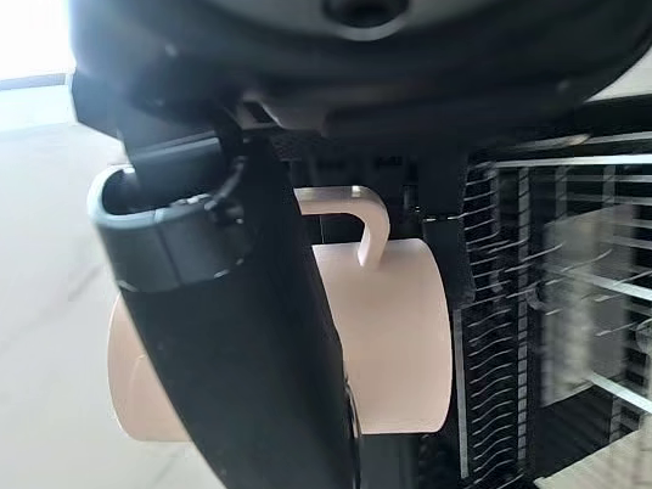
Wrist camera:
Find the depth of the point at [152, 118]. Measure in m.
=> It's 0.06 m away.
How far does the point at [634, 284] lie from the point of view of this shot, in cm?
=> Roughly 52 cm from the viewpoint.
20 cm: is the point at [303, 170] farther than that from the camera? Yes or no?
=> no
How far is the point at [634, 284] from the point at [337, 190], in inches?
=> Roughly 24 in in a straight line.
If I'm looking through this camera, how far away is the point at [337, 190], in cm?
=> It's 13 cm away.
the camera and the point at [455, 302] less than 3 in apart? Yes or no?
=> no
